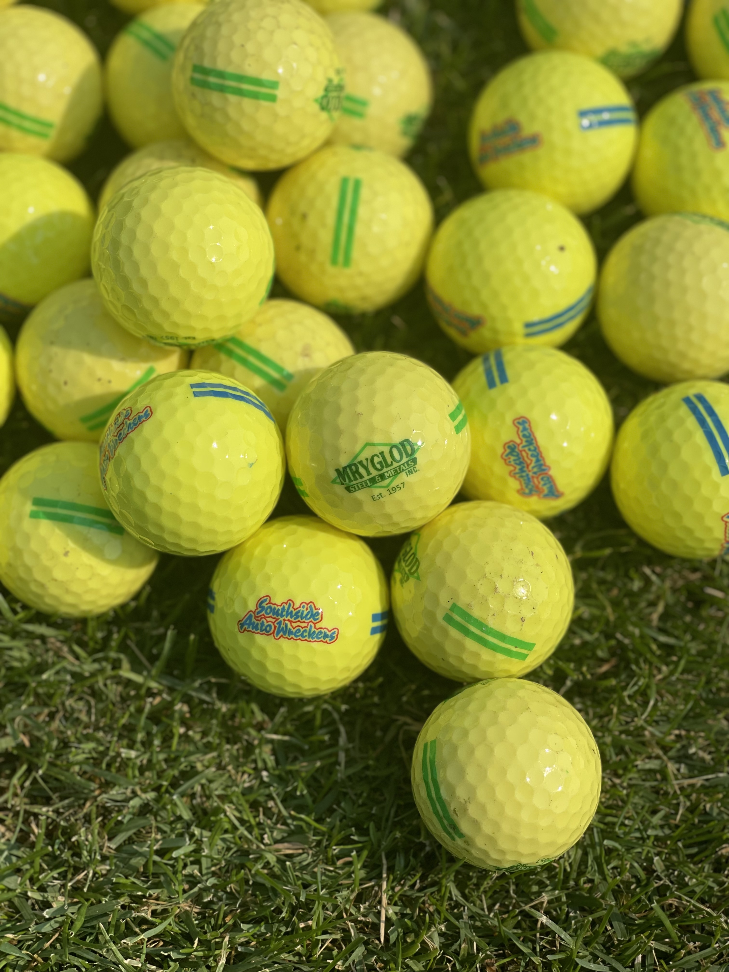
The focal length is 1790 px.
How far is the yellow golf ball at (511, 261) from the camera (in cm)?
45.0
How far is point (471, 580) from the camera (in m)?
0.400
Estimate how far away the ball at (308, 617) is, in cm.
42.4
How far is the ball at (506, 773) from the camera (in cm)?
40.4
